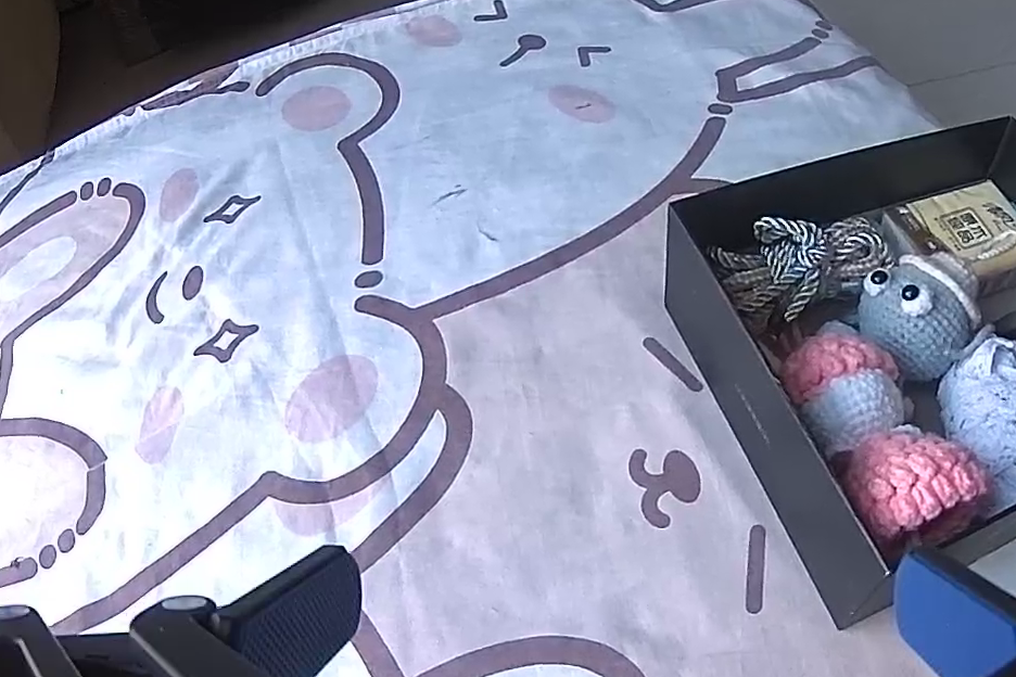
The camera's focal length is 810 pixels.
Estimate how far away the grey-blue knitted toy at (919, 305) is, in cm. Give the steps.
True size: about 4.8 cm
Opposite edges: (884, 269), (962, 351)
Apparent size = sqrt((962 - 884)^2 + (351 - 269)^2) = 113 px
Depth = focal length * true size / apparent size = 810 * 4.8 / 113 = 34.4 cm
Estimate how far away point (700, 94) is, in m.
0.478
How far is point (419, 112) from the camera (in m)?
0.476
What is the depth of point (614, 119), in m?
0.465
